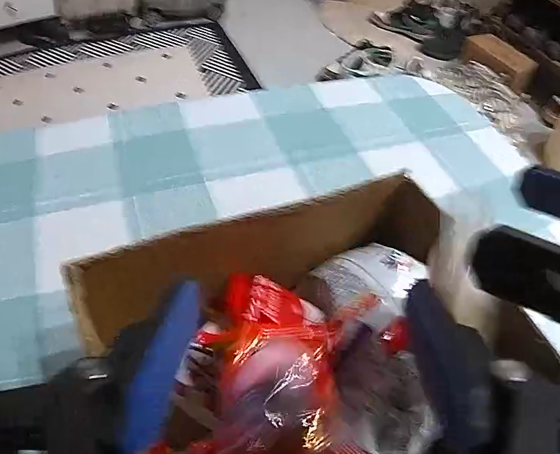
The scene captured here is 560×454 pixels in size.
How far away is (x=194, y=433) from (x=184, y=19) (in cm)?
214.8

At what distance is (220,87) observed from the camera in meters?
1.623

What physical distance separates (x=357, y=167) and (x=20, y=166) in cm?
40.4

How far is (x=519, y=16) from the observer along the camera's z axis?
189.9cm

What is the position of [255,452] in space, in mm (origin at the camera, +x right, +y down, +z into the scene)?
(-16, 131, 224)

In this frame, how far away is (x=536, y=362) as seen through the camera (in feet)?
0.777

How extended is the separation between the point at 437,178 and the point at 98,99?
4.526ft

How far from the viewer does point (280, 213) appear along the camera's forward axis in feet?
0.877

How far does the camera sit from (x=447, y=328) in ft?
0.305

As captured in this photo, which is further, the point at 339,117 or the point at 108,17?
the point at 108,17

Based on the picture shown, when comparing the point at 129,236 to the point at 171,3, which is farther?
the point at 171,3

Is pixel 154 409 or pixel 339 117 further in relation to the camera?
pixel 339 117

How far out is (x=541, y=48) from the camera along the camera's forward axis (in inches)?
69.74

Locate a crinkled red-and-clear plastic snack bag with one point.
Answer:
(275, 378)

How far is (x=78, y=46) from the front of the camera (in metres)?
1.695

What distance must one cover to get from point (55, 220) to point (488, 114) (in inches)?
73.96

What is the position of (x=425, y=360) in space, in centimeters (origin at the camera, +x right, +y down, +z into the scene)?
(3.4, 3.2, 9.4)

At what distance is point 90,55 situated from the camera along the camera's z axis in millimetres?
1655
